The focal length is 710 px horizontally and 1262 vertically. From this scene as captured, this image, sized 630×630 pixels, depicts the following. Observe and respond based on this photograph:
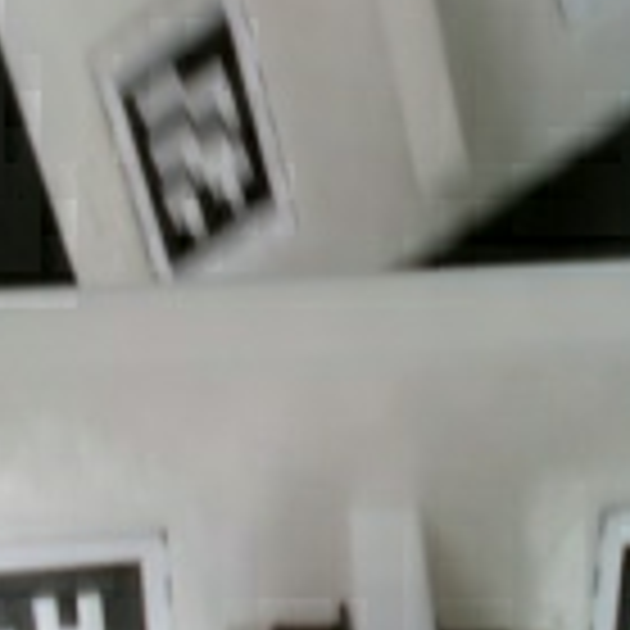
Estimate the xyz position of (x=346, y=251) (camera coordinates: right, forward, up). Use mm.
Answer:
(6, 127, 6)

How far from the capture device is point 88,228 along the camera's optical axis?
12.6cm

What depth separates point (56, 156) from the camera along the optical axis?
0.407 ft

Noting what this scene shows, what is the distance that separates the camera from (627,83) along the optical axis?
0.122m

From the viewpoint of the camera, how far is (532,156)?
124mm

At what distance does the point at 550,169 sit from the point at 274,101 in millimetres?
54

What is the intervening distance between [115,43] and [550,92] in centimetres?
7.4

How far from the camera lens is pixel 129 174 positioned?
0.409 feet

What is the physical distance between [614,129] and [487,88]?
2.9 cm

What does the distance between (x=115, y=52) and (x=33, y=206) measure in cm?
2.9

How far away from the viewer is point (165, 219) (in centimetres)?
12.6

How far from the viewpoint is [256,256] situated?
0.127 metres

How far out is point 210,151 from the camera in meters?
0.124

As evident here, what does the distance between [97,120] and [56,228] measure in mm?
22

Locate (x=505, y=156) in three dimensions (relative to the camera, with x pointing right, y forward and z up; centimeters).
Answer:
(3.3, 12.4, 1.6)

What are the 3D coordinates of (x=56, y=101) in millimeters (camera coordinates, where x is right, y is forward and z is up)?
(-43, 122, 20)

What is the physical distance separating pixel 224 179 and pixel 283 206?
0.035ft

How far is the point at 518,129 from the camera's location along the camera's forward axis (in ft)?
0.405
